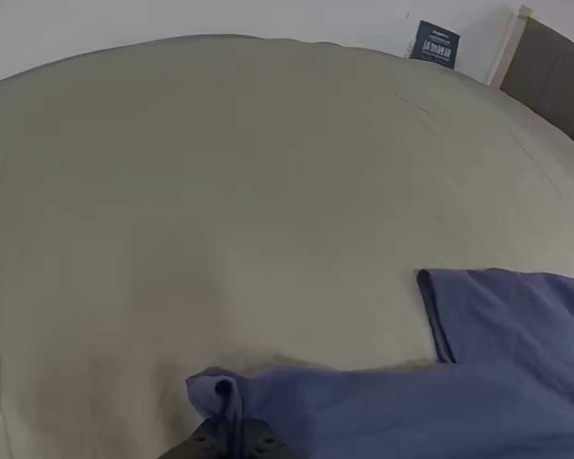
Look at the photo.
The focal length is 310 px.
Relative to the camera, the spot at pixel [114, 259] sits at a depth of 17.5 cm.
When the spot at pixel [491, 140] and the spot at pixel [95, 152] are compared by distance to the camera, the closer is the spot at pixel [95, 152].
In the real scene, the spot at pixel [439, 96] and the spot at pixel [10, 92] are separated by 74.1 cm, point to point.
